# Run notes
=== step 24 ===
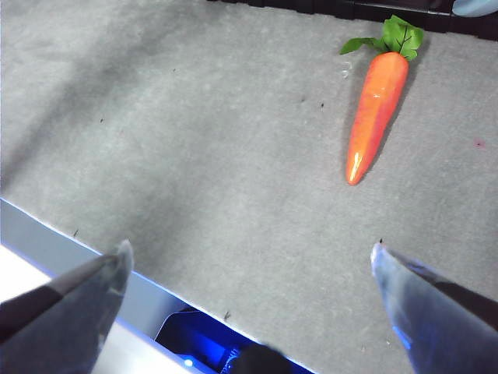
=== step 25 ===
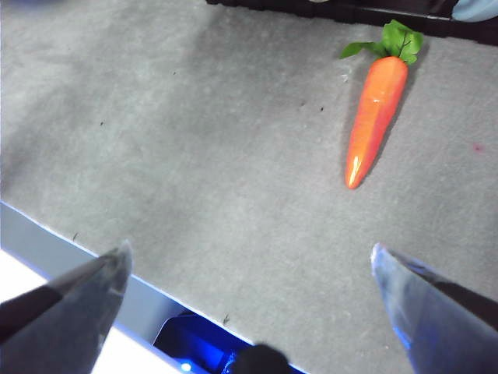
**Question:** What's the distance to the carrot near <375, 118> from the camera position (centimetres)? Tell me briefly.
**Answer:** Estimated at 34.5 centimeters.

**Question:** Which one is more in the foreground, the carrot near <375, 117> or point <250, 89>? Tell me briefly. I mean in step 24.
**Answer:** The carrot near <375, 117>.

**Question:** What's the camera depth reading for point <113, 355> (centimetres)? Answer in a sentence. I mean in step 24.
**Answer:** That's 36.0 centimeters.

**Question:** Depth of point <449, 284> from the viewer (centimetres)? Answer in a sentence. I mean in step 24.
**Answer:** Its depth is about 10.2 centimeters.

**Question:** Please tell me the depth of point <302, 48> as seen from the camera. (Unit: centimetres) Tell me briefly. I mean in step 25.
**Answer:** Maybe 43.8 centimeters.

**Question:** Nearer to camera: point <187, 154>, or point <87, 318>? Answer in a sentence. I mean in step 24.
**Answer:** The closer one is point <87, 318>.

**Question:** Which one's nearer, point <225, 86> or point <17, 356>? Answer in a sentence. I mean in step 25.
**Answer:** The nearer one is point <17, 356>.

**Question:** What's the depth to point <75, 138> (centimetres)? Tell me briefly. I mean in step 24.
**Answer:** Close to 48.2 centimeters.

